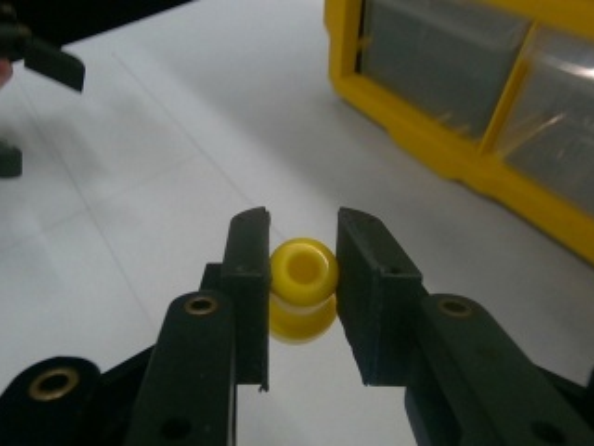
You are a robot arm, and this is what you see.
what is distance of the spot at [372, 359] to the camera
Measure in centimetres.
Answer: 7.9
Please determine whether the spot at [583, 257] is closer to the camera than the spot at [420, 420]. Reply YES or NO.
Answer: NO
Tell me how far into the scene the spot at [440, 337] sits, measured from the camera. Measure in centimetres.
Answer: 6.5
